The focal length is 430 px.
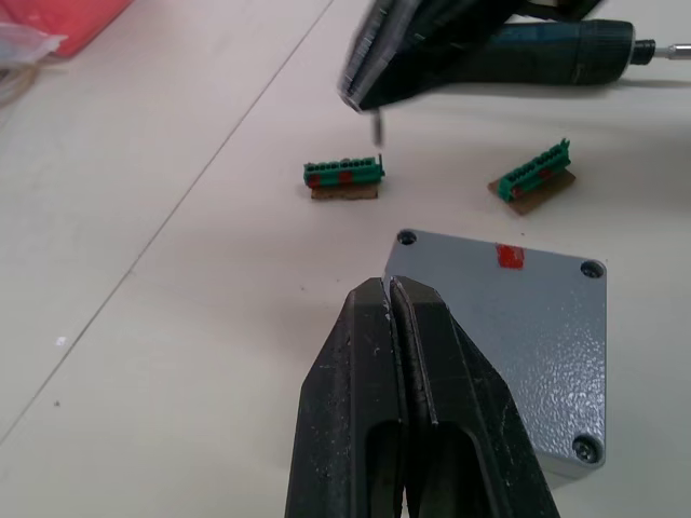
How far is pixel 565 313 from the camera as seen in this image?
14.3 cm

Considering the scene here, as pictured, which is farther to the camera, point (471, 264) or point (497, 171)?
point (497, 171)

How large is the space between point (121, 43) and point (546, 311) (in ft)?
1.648

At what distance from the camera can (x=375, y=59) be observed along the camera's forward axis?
11.8cm

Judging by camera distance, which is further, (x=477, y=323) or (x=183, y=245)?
(x=183, y=245)

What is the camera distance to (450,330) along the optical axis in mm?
71

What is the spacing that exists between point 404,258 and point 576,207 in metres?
0.136

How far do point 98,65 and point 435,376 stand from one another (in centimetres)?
50.3

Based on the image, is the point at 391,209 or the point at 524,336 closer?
the point at 524,336

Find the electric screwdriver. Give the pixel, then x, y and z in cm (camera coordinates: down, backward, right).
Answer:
(540, 64), at (-13.1, -28.6, 13.2)

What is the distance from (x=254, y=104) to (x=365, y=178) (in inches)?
6.09

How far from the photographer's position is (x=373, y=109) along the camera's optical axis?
0.123 meters

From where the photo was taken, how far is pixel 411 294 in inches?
3.21

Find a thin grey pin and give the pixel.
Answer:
[376,127]

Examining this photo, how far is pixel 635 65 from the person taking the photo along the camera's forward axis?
1.004 ft

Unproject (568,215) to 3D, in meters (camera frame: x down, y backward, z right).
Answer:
(-0.024, -0.241, 0.127)

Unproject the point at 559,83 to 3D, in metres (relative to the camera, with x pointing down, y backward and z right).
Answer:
(-0.121, -0.294, 0.149)

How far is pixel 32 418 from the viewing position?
0.217m

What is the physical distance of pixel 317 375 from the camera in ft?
0.220
